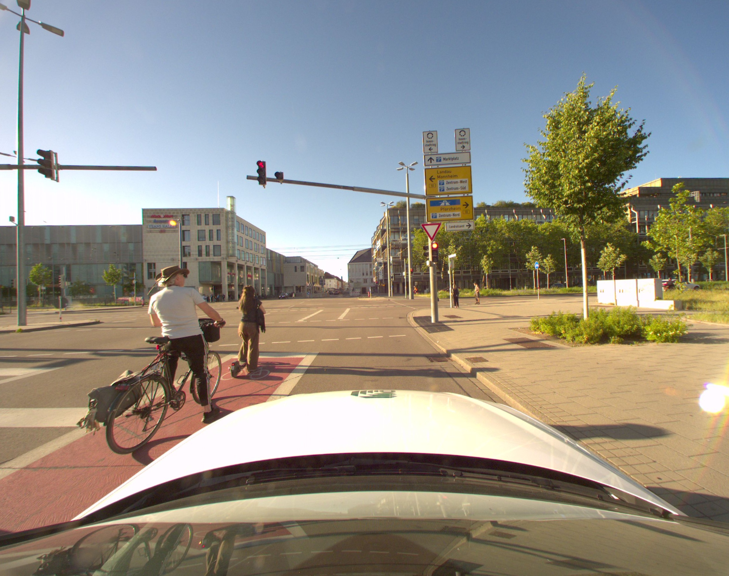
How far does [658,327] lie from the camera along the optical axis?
588 centimetres

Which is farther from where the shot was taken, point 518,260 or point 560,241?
point 518,260

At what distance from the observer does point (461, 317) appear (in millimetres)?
12560

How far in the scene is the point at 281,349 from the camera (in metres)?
6.93

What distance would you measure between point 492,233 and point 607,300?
45302mm

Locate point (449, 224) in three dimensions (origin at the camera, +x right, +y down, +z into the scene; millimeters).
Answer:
(3259, -2504, 11086)

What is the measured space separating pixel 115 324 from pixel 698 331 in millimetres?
21007

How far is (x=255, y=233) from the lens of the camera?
262ft

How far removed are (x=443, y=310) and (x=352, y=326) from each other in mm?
7883

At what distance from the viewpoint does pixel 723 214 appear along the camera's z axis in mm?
59255

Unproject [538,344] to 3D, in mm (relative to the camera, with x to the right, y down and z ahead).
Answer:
(3900, 1318, 6296)

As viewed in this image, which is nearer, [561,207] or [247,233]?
[561,207]

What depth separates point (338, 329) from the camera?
992cm

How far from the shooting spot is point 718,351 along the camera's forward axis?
489 centimetres

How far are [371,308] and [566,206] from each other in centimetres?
1376

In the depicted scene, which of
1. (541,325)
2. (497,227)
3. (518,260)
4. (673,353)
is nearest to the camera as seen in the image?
(673,353)

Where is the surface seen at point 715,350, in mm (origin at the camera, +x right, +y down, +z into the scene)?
(6359, 1159, 5008)

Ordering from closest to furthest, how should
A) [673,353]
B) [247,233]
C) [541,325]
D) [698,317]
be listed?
[673,353], [541,325], [698,317], [247,233]

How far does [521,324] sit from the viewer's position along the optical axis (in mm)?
9249

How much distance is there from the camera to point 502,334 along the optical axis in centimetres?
771

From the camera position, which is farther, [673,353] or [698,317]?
[698,317]

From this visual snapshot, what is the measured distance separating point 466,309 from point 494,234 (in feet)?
172

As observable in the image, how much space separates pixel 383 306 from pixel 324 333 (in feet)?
40.3
